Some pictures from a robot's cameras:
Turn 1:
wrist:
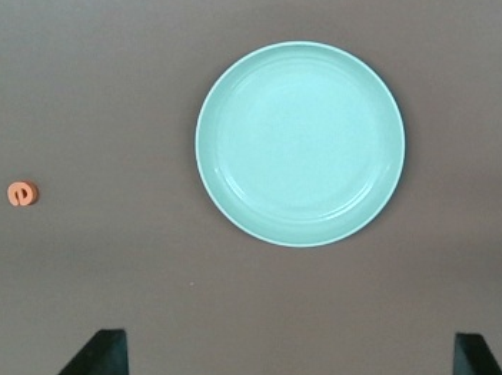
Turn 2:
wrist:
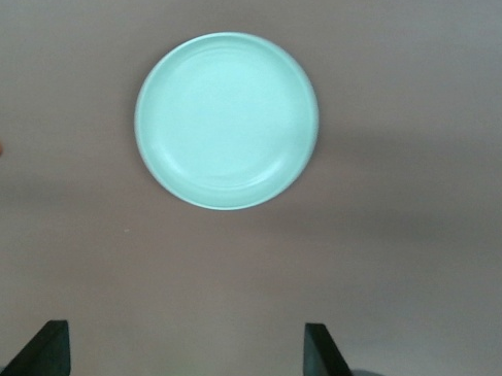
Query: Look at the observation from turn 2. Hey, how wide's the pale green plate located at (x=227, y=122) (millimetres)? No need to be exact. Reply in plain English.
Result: I'd say 203 mm.
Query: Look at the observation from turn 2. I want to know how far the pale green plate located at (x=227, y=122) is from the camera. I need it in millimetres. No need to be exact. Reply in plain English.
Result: The camera is 461 mm from the pale green plate located at (x=227, y=122).
